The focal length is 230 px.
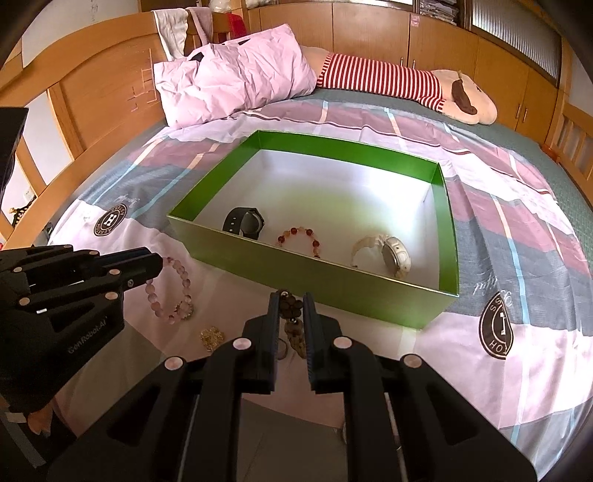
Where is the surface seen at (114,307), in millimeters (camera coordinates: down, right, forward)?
(29, -79, 75)

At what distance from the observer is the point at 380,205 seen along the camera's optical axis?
0.990 feet

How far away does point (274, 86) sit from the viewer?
0.600m

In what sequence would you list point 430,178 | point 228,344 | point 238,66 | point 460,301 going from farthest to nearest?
point 238,66 > point 430,178 > point 460,301 > point 228,344

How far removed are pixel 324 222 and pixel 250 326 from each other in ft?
0.694

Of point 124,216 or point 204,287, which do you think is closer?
point 204,287

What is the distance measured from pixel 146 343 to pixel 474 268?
1.294 ft

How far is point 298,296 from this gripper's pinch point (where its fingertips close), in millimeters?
95

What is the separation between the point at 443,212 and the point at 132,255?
290 millimetres

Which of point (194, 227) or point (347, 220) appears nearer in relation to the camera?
point (194, 227)

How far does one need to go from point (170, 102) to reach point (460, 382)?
0.851 meters

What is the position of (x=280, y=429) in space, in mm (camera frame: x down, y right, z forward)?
(154, -10, 141)

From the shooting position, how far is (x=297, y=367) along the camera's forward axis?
0.582 ft

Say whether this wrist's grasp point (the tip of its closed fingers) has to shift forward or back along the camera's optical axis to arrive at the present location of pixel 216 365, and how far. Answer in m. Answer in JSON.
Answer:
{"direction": "back", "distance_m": 0.064}

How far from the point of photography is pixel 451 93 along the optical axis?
23.55 inches

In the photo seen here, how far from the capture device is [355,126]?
497 mm

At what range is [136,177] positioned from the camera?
1.336 ft

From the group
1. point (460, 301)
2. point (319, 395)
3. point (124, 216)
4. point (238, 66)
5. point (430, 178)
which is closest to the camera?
point (319, 395)

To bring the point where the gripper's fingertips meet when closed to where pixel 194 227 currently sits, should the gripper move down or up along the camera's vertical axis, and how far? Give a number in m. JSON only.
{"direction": "up", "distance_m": 0.050}

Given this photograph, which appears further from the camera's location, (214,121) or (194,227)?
(214,121)

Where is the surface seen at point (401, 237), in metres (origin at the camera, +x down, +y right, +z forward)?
(-0.006, 0.137, 0.264)

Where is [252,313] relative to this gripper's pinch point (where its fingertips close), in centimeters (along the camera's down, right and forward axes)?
(3.3, -4.0, 8.3)

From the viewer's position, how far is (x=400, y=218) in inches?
11.19

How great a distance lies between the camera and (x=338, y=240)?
10.46 inches

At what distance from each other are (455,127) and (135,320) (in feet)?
2.788

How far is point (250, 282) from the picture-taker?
0.235 meters

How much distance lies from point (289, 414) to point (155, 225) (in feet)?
1.000
